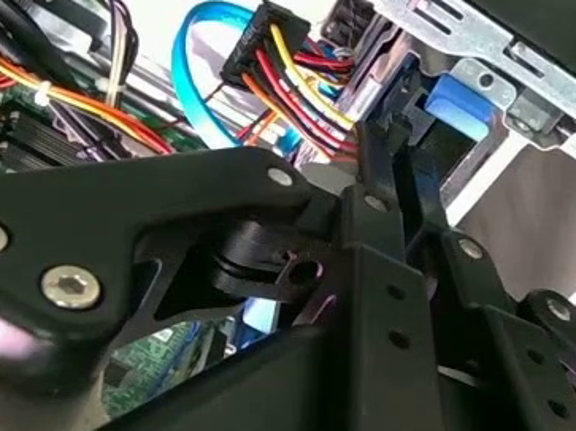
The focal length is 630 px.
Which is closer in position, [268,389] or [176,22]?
[268,389]

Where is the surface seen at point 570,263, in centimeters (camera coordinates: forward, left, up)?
(20.0, -9.3, -1.6)

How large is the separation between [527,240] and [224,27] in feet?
0.580

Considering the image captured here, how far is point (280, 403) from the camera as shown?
0.074 meters

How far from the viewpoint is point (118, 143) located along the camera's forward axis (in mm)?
274

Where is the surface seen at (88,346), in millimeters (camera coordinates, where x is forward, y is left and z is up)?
(70, 21, -14)

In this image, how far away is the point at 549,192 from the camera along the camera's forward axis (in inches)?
9.93

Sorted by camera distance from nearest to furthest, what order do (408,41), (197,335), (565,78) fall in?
(565,78)
(408,41)
(197,335)

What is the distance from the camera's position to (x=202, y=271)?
0.364 ft

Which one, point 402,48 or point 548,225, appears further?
point 548,225

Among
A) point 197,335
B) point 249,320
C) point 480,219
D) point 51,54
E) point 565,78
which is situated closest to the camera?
point 565,78

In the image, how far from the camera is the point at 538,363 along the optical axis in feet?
0.299

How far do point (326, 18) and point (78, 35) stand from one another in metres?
0.130

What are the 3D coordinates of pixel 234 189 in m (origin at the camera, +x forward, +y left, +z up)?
(0.105, 0.009, 0.004)

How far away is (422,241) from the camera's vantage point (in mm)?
133

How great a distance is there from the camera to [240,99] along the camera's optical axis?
32.8 cm

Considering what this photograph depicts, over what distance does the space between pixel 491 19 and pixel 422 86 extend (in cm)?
3.0

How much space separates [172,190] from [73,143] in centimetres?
26.0

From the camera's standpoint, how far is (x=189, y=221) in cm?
9.6

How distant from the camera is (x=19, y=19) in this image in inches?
8.81

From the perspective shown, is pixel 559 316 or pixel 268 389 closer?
pixel 268 389

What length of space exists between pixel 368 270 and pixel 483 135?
75 millimetres

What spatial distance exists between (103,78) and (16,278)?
10.99 inches
